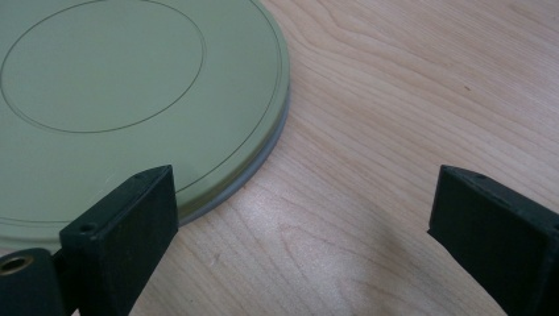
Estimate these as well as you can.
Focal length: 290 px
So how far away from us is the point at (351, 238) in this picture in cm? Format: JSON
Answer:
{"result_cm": 11.2}
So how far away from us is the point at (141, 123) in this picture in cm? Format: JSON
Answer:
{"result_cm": 9.9}
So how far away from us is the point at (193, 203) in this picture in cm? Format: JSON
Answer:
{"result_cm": 10.6}
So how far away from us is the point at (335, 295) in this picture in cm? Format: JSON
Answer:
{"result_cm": 10.2}
